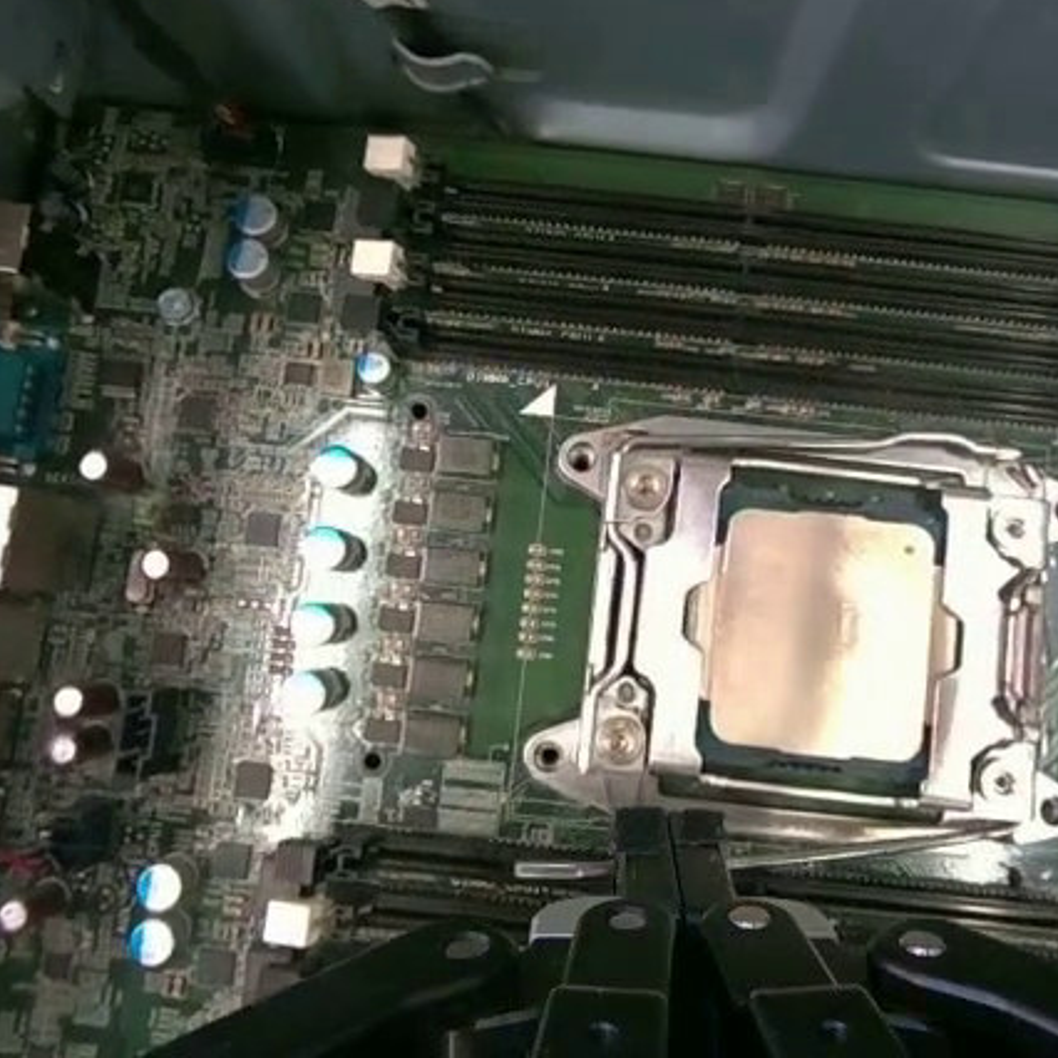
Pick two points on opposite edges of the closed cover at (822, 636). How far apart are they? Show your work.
Actual span ~ 8.2 cm
Edge pixels: (592, 622), (1038, 650)
Apparent span = sqrt((1038 - 592)**2 + (650 - 622)**2) = 447 px
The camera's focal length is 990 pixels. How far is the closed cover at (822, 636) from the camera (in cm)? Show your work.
Depth = focal length * actual span / apparent span = 990 * 8.2 / 447 = 18.2 cm
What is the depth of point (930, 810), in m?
0.177
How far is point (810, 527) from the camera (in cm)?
18.0
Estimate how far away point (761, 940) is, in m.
0.108
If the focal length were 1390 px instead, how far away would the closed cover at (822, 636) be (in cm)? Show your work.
Depth = focal length * actual span / apparent span = 1390 * 8.2 / 447 = 25.5 cm
